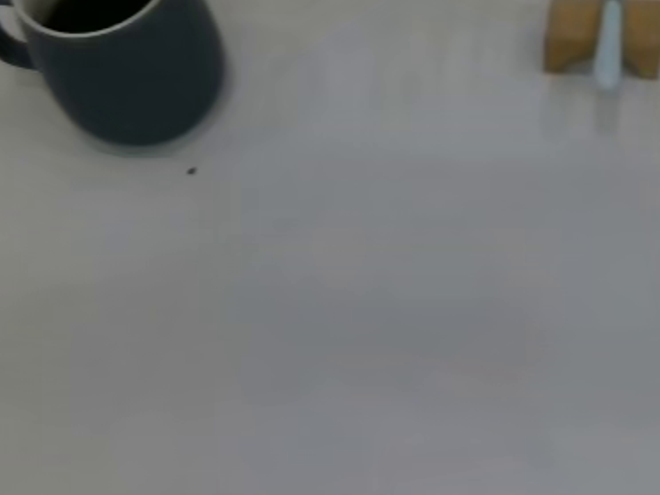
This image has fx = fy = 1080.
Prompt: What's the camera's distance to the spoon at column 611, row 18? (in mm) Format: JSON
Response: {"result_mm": 540}

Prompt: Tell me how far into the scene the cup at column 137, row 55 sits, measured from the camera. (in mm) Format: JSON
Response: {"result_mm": 537}

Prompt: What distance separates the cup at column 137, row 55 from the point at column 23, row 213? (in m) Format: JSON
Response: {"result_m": 0.110}

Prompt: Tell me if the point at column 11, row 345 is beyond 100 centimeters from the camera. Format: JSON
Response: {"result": false}

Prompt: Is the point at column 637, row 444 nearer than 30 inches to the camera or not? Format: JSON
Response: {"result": true}

